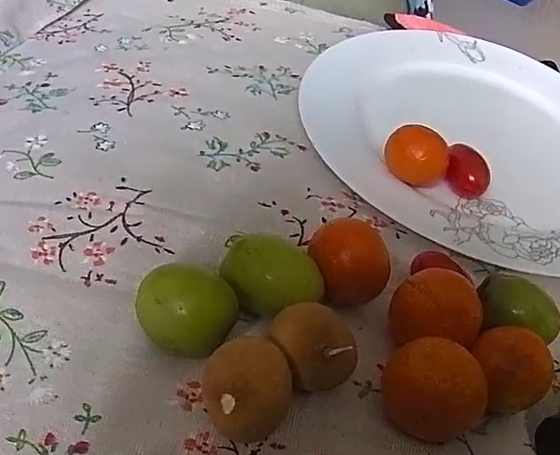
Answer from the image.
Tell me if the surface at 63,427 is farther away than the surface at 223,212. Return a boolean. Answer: false
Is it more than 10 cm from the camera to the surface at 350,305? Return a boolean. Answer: true
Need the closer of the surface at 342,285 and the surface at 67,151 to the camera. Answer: the surface at 342,285
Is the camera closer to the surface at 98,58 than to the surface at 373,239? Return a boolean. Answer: false
